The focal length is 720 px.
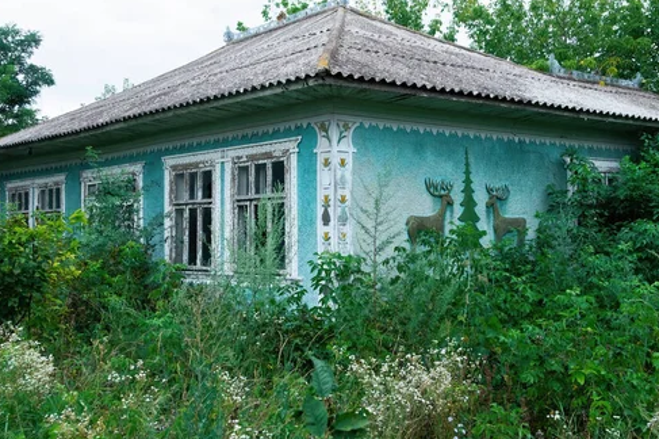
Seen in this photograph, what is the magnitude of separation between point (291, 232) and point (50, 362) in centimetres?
335

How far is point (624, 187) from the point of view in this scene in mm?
8898

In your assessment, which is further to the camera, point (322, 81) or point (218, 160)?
point (218, 160)

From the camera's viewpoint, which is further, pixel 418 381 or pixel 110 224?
pixel 110 224

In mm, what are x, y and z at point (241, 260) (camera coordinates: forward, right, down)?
(5821, -714, 334)

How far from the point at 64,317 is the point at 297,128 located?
2.94m

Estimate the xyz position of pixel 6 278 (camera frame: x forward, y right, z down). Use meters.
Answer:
(5.60, -2.56, 0.47)

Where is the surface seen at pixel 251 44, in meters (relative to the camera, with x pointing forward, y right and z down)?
(11.62, -1.28, -2.85)

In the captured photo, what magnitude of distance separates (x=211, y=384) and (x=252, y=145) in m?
4.59

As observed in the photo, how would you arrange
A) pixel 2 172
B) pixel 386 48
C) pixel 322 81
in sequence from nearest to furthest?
1. pixel 322 81
2. pixel 386 48
3. pixel 2 172

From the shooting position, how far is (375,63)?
23.8ft

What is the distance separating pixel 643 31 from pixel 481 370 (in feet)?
67.2

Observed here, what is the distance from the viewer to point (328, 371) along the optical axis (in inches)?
103

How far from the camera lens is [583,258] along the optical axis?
7077 mm

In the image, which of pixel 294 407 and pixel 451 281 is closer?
pixel 294 407

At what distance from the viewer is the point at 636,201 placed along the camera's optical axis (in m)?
8.89

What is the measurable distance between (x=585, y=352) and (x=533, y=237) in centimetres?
477

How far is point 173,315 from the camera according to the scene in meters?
5.19

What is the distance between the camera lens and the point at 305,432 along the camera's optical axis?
11.5ft

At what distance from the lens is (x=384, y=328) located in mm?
5059

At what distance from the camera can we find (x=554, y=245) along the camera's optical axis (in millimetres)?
7646

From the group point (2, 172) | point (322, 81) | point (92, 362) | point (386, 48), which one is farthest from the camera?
point (2, 172)

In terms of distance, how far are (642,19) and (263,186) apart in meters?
18.3
